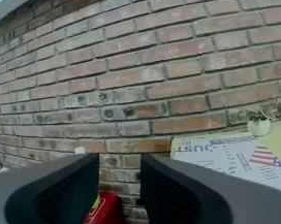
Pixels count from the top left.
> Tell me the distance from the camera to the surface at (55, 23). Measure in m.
0.540 m
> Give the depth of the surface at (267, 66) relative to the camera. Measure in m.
0.413 m
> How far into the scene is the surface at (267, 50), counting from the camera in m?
0.403 m
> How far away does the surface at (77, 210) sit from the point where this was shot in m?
0.090 m
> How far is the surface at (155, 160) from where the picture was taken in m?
0.105 m
